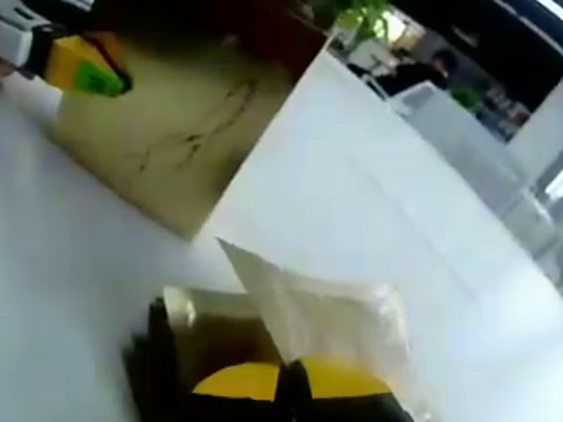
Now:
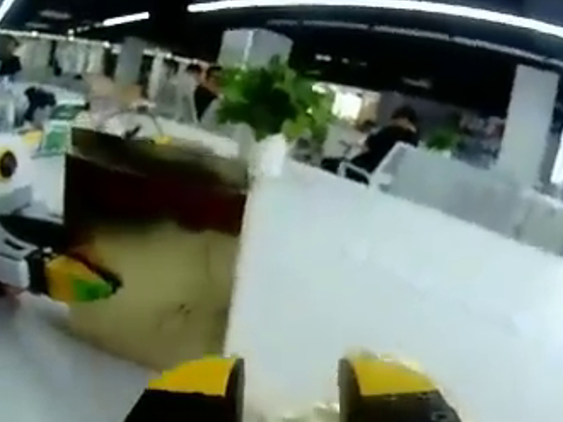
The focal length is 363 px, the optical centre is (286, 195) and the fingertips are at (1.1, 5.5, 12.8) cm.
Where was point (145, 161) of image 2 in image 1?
out of view
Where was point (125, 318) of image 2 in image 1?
[122, 131]
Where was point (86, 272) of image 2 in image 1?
[99, 59]
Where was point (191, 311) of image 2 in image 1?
[200, 148]
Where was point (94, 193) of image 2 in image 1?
out of view
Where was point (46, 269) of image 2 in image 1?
[54, 45]
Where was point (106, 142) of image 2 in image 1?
out of view
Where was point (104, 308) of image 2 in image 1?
[102, 112]
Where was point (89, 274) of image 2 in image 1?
[102, 62]
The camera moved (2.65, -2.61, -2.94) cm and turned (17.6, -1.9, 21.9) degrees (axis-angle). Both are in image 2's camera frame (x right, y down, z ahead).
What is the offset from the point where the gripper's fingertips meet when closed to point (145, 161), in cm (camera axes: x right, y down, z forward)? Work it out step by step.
Match in image 1: out of view, so can't triangulate
Depth ≈ 20.8 cm
Right of the camera ≈ -8.5 cm
Down from the camera ≈ -2.0 cm
From the fingertips = (right, down, depth) - fingertips = (-8.5, -2.0, 20.8) - (1.1, 5.5, 12.8) = (-9.6, -7.5, 8.0) cm
Would closing now pinch that exact spot? no
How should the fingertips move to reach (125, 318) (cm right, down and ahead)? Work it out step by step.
Match in image 1: (122, 131)
Lens distortion: too large to triangulate
Depth ≈ 23.1 cm
Right of the camera ≈ -11.5 cm
Down from the camera ≈ 8.8 cm
From the fingertips = (right, down, depth) - fingertips = (-11.5, 8.8, 23.1) - (1.1, 5.5, 12.8) = (-12.6, 3.3, 10.3) cm
Would closing now pinch that exact spot? no
